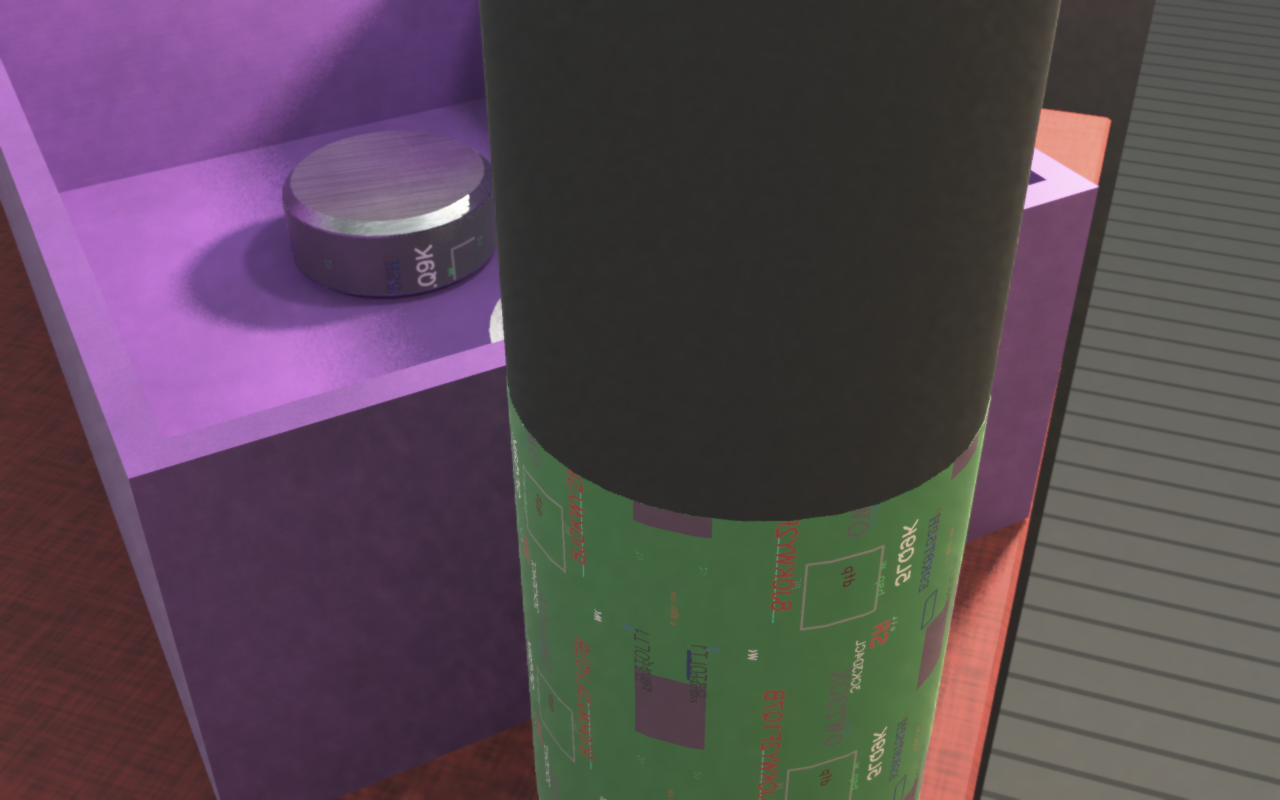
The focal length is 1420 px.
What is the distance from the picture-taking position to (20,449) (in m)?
0.49

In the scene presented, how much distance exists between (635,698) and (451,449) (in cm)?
9.1

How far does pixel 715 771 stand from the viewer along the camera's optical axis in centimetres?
26.4

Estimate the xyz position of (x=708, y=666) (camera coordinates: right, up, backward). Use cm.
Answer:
(1.2, -4.6, -24.7)

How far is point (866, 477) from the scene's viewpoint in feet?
0.74

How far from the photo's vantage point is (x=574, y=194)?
20.3 centimetres

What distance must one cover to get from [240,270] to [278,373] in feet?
0.26

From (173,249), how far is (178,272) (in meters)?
0.02

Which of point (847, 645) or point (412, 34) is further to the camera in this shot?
point (412, 34)

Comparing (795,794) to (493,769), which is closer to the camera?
(795,794)

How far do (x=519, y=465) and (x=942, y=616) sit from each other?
0.277ft

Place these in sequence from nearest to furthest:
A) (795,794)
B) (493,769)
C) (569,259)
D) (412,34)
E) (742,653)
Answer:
1. (569,259)
2. (742,653)
3. (795,794)
4. (493,769)
5. (412,34)

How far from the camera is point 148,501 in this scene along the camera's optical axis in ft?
0.97

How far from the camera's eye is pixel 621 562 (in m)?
0.24

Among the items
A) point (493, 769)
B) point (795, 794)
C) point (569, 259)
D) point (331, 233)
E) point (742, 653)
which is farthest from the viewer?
point (331, 233)

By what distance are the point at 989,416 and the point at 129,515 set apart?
240 mm

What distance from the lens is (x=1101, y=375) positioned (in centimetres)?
192.4

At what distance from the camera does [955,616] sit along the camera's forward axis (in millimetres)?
424

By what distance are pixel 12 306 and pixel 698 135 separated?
454 millimetres

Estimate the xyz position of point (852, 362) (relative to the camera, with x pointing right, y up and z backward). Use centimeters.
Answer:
(3.1, 0.6, -21.0)

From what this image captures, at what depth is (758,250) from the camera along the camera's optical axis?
19.7cm

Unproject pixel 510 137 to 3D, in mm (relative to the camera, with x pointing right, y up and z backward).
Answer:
(-19, 39, -212)

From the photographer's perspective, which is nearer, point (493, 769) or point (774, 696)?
point (774, 696)
